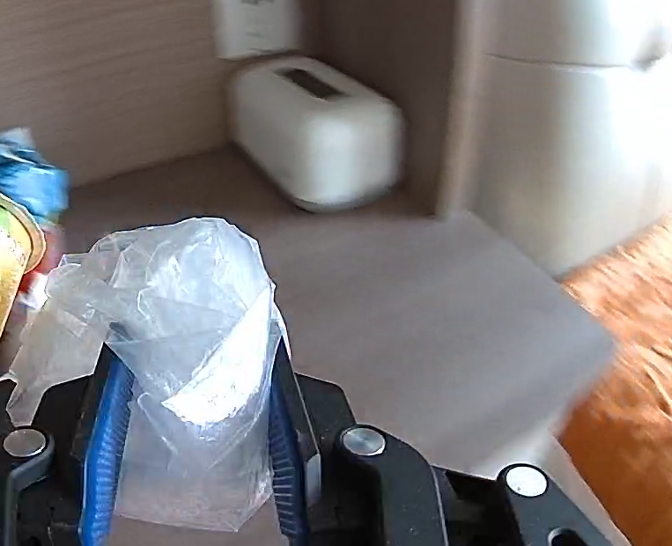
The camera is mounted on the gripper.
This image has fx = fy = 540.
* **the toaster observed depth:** 44.7 cm
